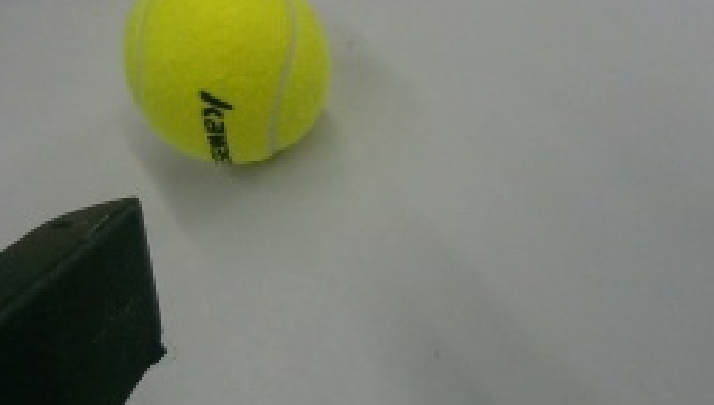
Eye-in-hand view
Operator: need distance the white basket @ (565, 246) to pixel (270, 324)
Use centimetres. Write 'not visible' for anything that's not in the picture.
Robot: not visible
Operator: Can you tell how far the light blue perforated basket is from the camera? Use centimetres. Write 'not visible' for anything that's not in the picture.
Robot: not visible
